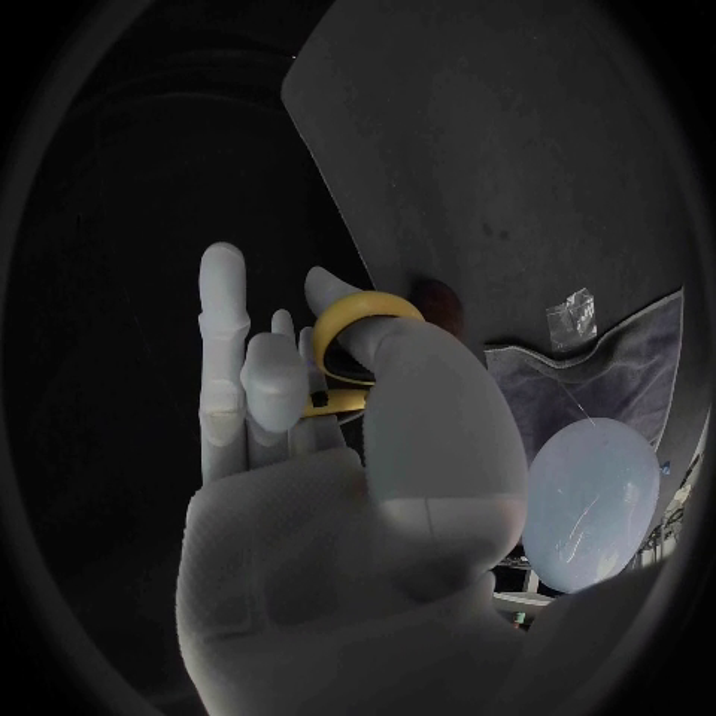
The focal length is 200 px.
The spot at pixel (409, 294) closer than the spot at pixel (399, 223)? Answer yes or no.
No.
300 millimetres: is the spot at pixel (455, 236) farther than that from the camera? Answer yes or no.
No.
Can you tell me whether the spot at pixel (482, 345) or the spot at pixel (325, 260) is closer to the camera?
The spot at pixel (482, 345).
